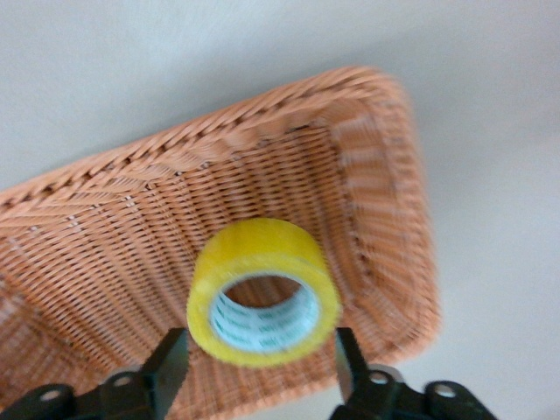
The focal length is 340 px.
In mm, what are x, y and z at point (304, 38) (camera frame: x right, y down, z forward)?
(14, -114, 221)

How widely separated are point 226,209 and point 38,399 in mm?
175

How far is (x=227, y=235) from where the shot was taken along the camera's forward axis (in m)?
0.253

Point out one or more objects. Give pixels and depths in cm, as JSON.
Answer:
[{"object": "orange-brown basket", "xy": [105, 254], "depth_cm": 26.3}]

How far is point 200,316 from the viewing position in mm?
235

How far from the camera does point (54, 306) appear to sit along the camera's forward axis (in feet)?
0.909

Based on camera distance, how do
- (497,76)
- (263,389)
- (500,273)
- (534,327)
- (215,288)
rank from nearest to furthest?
(215,288) → (497,76) → (263,389) → (500,273) → (534,327)

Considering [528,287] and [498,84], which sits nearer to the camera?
[498,84]

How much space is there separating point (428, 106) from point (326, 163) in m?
0.087

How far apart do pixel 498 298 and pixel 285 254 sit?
274 mm

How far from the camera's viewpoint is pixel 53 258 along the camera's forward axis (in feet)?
0.846

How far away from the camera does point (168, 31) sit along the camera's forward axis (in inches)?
8.16

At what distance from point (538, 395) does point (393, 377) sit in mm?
504

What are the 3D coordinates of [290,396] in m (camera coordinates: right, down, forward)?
(0.007, 0.156, 0.287)

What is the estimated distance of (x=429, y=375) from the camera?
15.86 inches

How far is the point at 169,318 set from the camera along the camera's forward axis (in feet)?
0.987

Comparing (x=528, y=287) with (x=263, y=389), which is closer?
(x=263, y=389)

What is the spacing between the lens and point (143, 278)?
0.279 meters
